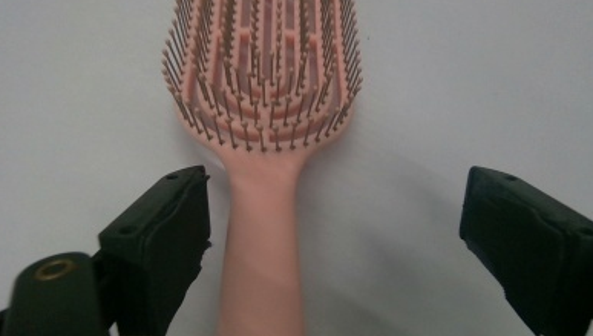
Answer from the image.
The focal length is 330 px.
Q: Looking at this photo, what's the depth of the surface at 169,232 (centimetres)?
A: It's about 7.1 cm away.
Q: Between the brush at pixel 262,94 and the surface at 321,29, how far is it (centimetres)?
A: They're about 3.5 cm apart.
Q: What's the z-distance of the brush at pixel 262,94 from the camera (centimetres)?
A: Approximately 9.9 cm.
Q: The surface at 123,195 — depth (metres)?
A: About 0.123 m from the camera.
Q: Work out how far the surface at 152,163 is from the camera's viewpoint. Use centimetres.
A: 12.8 cm, roughly.
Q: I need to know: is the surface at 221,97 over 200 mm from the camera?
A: nope
